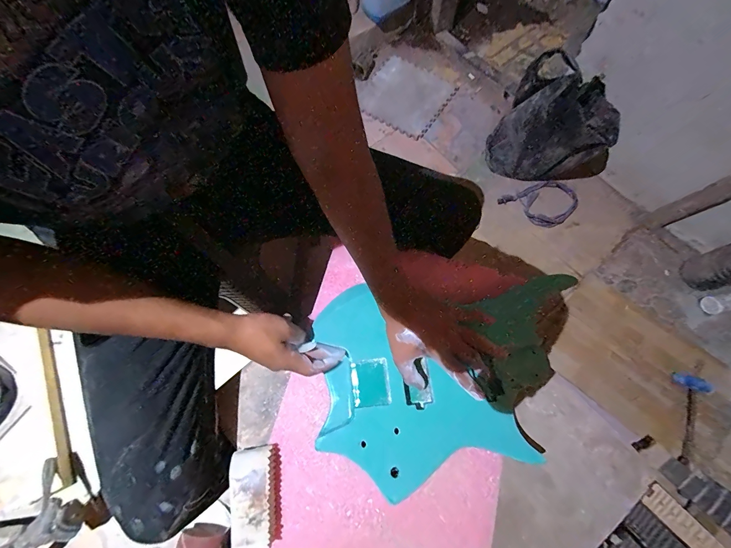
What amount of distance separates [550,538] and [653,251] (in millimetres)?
924

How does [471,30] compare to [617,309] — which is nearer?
[617,309]

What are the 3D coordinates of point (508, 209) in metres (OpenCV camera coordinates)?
(0.466, -0.211, 1.049)

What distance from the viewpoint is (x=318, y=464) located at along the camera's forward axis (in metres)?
0.464

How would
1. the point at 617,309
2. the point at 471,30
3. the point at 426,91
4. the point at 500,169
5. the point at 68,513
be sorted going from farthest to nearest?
the point at 471,30, the point at 426,91, the point at 500,169, the point at 617,309, the point at 68,513

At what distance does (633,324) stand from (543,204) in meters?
0.420

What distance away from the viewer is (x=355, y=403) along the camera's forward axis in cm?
45.2

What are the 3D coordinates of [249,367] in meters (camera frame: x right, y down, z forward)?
(-0.189, 0.152, 0.524)

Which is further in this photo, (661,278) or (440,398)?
(661,278)

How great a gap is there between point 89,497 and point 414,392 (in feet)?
3.023

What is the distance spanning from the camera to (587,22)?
1267 mm

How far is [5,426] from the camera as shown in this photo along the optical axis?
84.5 cm

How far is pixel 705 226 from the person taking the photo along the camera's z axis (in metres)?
0.903

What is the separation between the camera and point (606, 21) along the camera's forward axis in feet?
2.647

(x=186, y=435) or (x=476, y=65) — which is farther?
(x=476, y=65)

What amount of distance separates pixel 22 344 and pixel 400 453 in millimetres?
1211

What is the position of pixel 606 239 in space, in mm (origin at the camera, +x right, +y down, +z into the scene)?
(747, -107, 994)

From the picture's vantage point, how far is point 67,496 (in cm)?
79.5

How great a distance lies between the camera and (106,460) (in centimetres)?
37.8

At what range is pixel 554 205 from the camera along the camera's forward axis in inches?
39.48

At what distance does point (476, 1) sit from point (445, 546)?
1.734 meters

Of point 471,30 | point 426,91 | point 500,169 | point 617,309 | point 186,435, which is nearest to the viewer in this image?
point 186,435

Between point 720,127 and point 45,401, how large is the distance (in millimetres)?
1812
